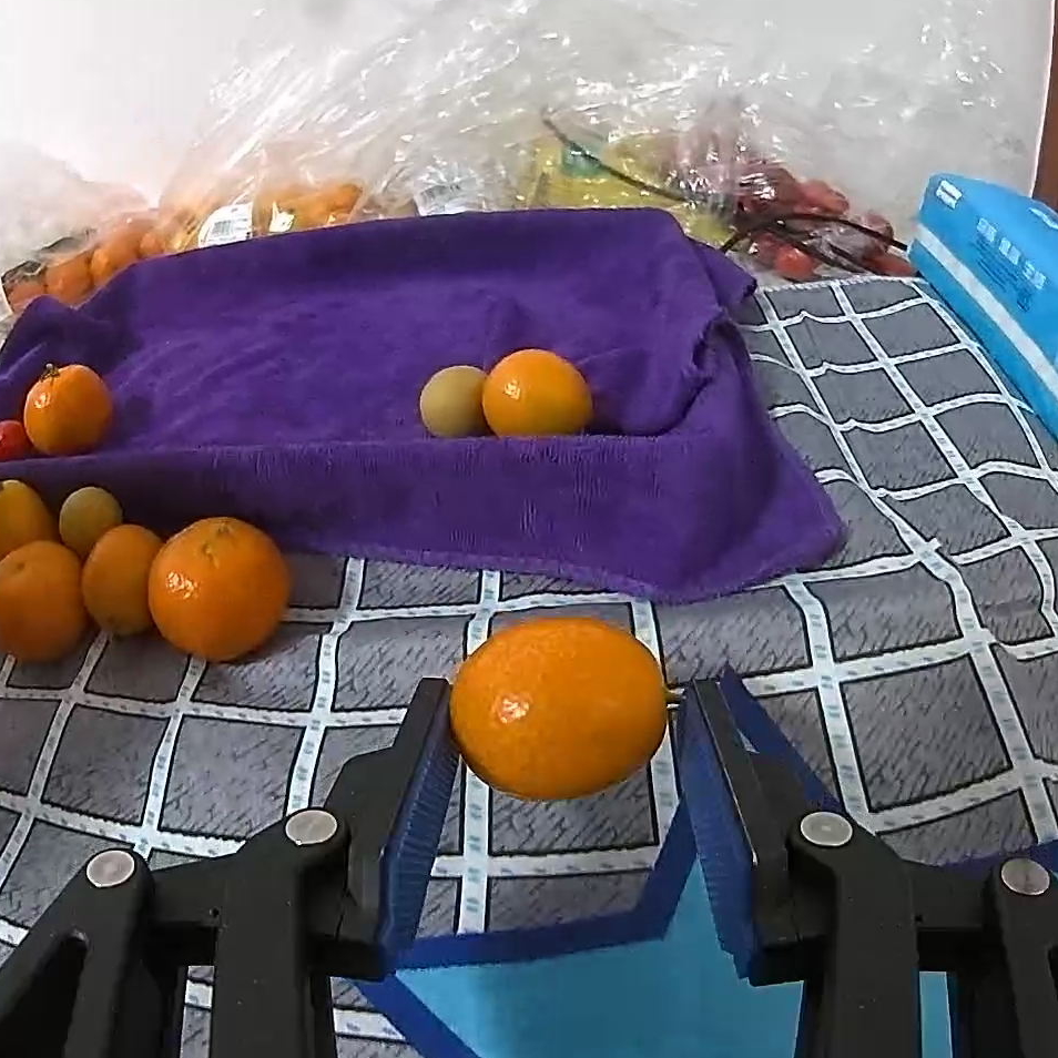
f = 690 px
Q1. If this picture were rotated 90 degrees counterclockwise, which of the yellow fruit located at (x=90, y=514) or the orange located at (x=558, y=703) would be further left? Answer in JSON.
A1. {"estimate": "the yellow fruit"}

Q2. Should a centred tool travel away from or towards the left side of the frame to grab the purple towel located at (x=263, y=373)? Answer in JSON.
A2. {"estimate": "towards"}

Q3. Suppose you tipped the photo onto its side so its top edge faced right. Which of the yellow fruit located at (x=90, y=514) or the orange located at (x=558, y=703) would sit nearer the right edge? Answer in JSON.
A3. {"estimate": "the yellow fruit"}

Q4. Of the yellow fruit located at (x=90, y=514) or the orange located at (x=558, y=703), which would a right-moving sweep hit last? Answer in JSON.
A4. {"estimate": "the orange"}

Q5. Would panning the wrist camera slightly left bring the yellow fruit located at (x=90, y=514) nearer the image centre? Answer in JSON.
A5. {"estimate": "yes"}

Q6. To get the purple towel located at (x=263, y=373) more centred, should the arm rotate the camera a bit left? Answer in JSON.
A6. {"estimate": "yes"}

